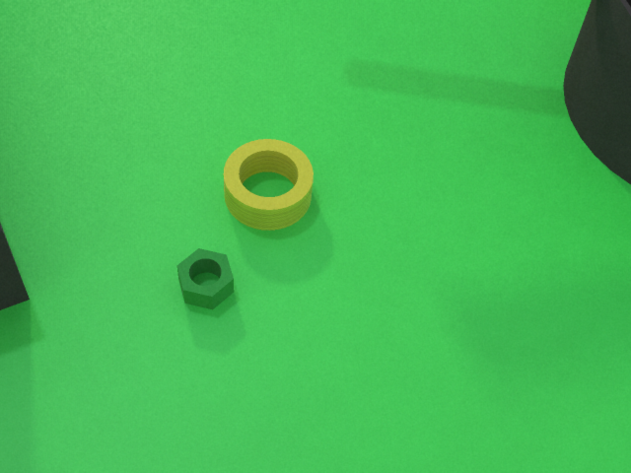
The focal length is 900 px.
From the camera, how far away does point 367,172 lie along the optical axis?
0.514 m

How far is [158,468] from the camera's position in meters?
0.410

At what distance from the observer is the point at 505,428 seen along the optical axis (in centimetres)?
43.2

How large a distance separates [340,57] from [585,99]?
0.151m

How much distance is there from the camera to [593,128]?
20.65 inches

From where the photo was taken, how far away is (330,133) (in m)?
0.529

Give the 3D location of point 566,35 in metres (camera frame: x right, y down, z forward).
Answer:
(0.165, -0.132, 0.589)

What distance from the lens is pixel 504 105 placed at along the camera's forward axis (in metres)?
0.550

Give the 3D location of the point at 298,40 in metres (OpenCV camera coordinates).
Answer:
(-0.011, -0.124, 0.570)

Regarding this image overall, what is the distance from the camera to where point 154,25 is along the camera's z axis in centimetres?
57.0

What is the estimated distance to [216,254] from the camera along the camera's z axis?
1.510 feet

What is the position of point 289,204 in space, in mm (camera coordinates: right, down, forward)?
(-14, -17, 474)

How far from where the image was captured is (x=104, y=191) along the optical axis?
49.5cm
